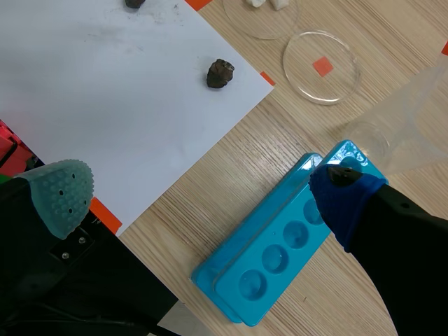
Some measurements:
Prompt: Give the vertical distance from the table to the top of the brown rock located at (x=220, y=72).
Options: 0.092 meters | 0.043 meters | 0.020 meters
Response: 0.020 meters

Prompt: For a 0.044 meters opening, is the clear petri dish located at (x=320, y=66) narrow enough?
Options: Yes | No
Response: No

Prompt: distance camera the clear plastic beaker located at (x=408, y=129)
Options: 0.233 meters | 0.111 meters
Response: 0.233 meters

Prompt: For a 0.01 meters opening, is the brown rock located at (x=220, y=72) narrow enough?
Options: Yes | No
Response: No

